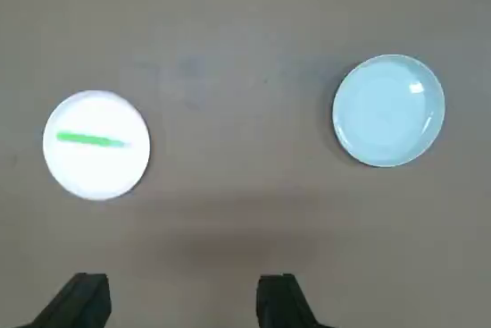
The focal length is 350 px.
Work out how far the blue plate is from the camera's viewpoint.
A. 58.2 centimetres
B. 29.9 centimetres
Answer: A
Planning a pinch grasp on the blue plate: how wide is it?
A. 4.3 centimetres
B. 18.2 centimetres
C. 11.2 centimetres
D. 6.9 centimetres
Answer: B
For this image, determine the depth of the green marker.
A. 105.3 centimetres
B. 59.9 centimetres
Answer: B
